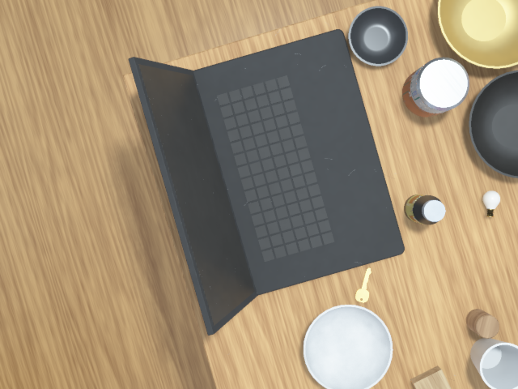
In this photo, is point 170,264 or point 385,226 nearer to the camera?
point 385,226

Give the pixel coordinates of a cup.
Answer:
[496, 363]

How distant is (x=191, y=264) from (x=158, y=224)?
1.086 m

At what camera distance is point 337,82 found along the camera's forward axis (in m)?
1.112

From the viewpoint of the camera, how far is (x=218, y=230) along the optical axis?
3.370 ft

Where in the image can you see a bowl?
(348, 348)

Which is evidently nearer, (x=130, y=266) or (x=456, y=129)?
(x=456, y=129)

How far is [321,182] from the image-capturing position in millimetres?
1115

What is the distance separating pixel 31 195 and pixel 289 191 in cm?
108.4

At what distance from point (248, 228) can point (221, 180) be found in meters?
0.086

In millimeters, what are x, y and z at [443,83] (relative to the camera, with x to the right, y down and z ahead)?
(256, -154, 1014)

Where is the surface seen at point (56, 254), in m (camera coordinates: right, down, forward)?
(-0.548, 0.161, 1.977)

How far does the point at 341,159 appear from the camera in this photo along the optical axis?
1.114 meters

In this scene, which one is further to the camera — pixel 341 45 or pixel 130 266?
pixel 130 266

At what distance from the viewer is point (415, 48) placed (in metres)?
1.123

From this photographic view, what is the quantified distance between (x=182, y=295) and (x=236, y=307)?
98.8 cm

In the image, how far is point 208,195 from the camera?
102.4cm

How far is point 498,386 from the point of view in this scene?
1057mm

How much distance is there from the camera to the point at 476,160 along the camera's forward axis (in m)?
1.126
